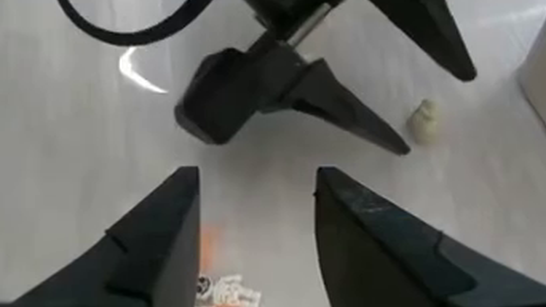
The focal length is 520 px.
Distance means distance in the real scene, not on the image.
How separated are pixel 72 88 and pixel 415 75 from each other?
21.0cm

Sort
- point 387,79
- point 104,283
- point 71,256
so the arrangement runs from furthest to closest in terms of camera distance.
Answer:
point 387,79, point 71,256, point 104,283

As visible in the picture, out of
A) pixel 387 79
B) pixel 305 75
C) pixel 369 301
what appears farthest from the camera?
pixel 387 79

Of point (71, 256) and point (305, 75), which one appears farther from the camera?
point (71, 256)

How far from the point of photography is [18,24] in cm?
33.2

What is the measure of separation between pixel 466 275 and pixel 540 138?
0.269m

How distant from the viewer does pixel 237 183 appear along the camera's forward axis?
0.946ft

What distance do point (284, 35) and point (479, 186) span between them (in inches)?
5.42

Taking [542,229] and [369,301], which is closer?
[369,301]

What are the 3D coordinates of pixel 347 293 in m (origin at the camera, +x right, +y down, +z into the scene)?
(0.012, 0.023, 0.092)

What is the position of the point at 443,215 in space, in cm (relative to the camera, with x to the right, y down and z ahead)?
(8.7, 3.1, 28.5)

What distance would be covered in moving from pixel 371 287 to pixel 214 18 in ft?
0.926

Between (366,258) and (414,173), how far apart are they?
8.68 inches

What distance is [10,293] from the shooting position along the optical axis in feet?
0.849

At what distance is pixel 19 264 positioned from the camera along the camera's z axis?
0.868 ft

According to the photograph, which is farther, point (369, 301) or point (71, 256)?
point (71, 256)

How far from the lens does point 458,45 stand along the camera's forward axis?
271 millimetres

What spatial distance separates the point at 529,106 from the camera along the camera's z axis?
1.032 feet

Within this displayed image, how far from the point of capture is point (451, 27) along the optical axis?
26.8cm

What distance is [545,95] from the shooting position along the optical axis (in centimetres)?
29.6

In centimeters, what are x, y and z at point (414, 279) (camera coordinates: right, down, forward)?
(1.8, 1.6, 6.9)

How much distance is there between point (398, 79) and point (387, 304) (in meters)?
0.259

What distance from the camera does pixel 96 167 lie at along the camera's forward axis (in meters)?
0.289
